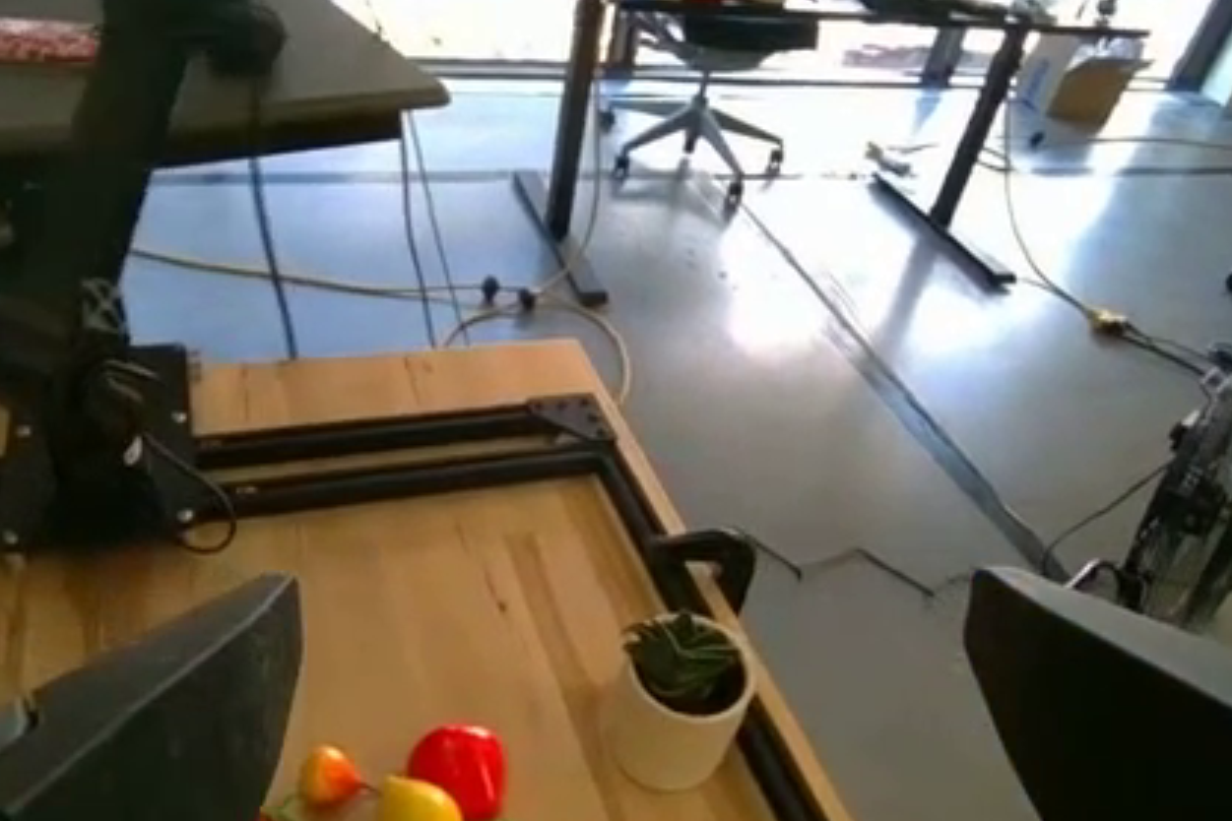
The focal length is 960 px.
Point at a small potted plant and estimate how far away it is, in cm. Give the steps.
Position in the image: (683, 686)
Edge pixels: (655, 786), (702, 618)
Apparent span = sqrt((702 - 655)**2 + (786 - 618)**2) = 174 px
True span ~ 10.0 cm
Depth = focal length * true span / apparent span = 960 * 10.0 / 174 = 55.2 cm
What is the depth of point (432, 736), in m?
0.541
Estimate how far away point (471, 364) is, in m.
0.858
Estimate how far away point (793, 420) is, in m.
2.346
